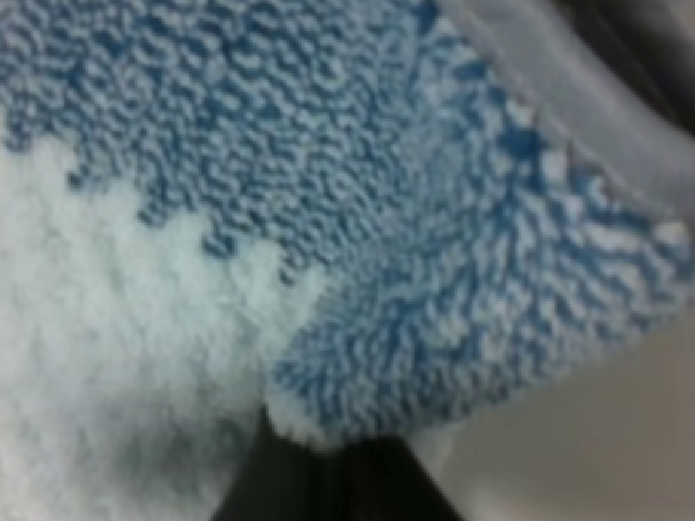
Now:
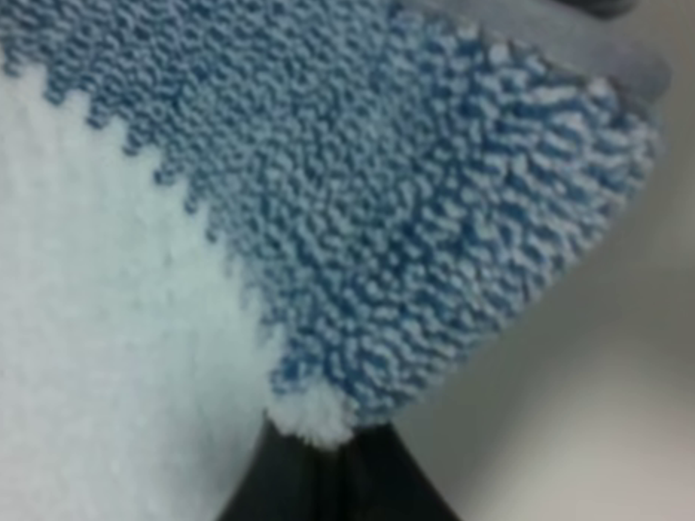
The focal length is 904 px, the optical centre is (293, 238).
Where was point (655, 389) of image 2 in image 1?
out of view
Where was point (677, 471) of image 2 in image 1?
out of view
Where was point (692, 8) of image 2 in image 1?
out of view
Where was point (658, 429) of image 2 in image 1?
out of view
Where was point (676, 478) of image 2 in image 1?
out of view
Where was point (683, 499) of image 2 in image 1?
out of view
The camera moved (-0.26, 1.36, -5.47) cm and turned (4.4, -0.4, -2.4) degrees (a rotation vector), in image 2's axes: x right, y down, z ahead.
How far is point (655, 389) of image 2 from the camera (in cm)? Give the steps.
In image 1: out of view, so can't triangulate
Depth by eye ≈ 18.1 cm
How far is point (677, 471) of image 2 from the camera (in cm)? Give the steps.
In image 1: out of view, so can't triangulate
Depth by eye ≈ 18.8 cm
